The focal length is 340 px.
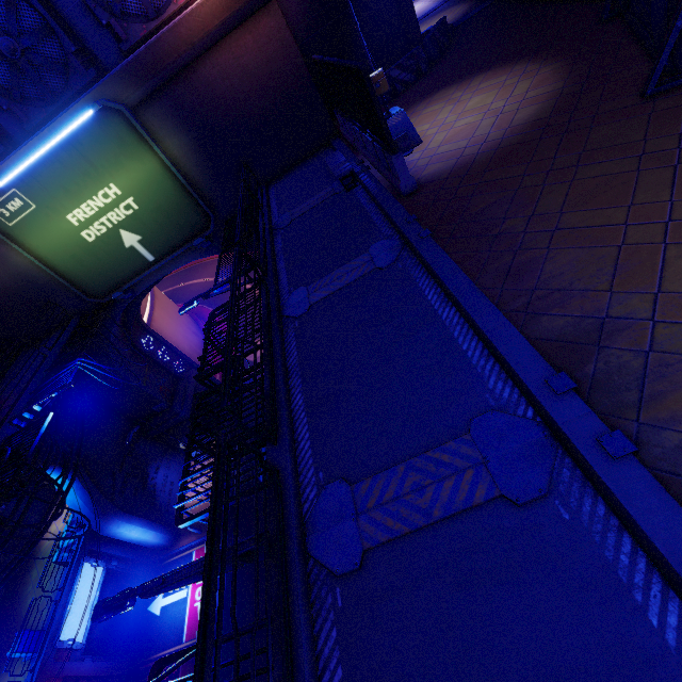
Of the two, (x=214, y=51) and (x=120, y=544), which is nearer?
(x=214, y=51)

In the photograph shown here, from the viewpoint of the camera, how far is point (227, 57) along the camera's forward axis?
490 inches

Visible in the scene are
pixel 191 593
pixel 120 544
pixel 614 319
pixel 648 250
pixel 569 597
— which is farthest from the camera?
pixel 120 544

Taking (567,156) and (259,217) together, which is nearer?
(567,156)

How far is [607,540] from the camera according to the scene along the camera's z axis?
3.04 meters

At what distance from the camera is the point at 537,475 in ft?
11.7

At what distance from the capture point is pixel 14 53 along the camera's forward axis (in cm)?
1279

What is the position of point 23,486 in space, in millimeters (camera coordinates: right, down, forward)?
(-13161, 6039, 14156)

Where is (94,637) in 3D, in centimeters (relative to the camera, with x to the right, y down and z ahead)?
(-1303, 1568, 1802)

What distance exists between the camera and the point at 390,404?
5027 millimetres

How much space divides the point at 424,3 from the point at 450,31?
606 inches

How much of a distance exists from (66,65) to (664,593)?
21714mm

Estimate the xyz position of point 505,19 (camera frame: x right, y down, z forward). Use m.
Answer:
(6.59, -12.87, 13.66)

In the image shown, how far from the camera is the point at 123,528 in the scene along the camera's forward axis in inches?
765

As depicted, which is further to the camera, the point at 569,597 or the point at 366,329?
the point at 366,329

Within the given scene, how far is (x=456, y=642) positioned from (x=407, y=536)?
3.14 ft

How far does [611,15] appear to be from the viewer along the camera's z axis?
9.24 m

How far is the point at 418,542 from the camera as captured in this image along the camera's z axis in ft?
12.3

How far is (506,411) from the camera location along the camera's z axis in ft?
13.7

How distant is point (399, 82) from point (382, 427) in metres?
15.2

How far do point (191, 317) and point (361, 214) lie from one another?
35057 mm

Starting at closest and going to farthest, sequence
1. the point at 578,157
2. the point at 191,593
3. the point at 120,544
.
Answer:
the point at 578,157, the point at 191,593, the point at 120,544

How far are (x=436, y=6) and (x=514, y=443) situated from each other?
2970 centimetres
